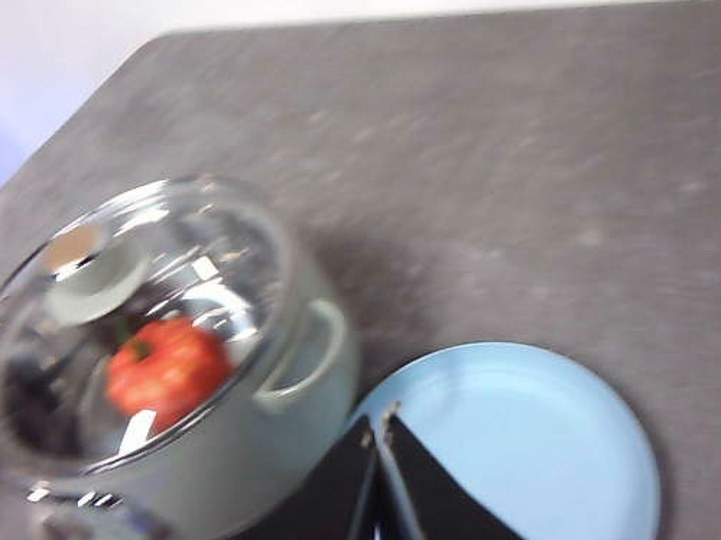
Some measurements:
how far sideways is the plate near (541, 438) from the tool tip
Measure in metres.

Right: 0.106m.

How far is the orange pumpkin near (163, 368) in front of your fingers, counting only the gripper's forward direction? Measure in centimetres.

26.9cm.

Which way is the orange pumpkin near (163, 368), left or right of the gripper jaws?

Left.

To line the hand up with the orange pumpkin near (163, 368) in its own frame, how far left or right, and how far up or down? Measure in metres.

Left: 0.140m, down: 0.122m.

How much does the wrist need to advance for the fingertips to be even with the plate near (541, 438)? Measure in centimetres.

24.9cm.

